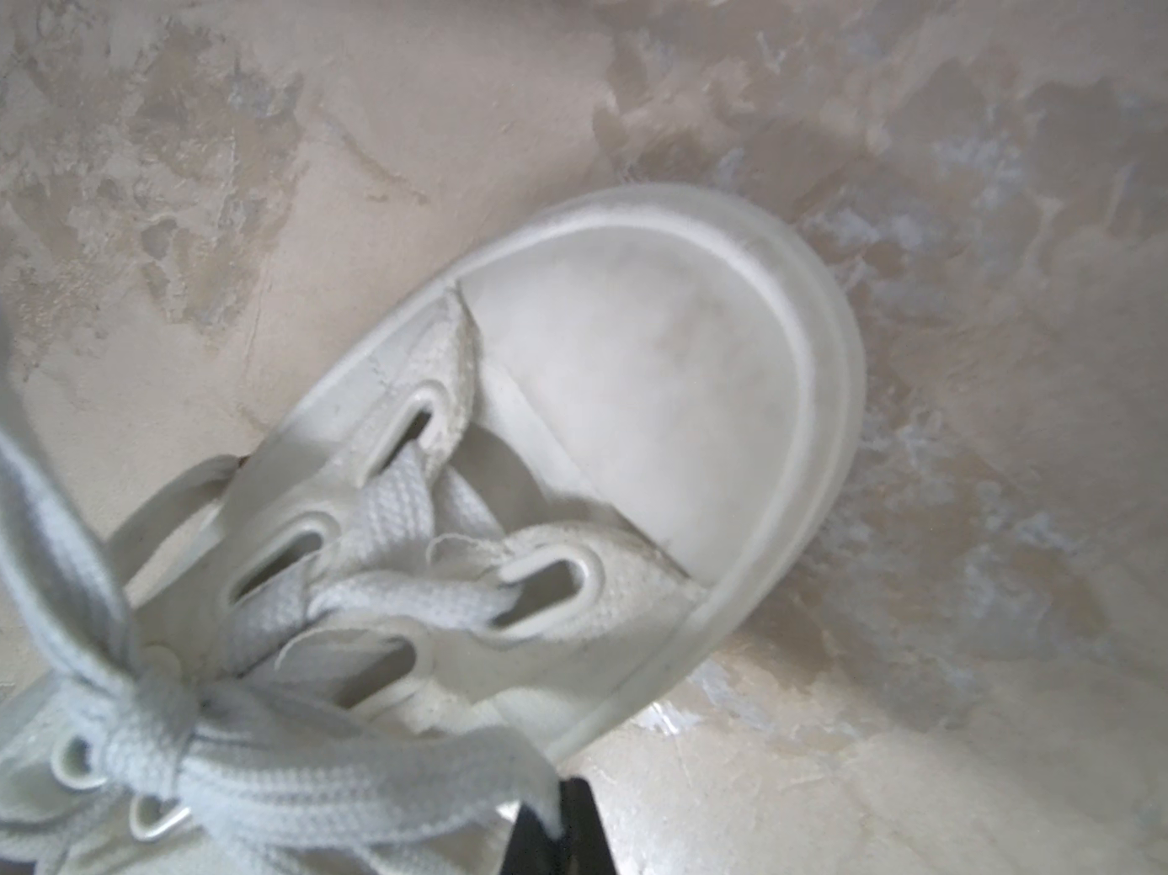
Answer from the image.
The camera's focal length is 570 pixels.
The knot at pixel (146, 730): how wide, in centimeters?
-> 1.2 centimeters
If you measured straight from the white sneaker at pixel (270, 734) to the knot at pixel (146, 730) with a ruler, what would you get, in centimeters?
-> 1.7 centimeters
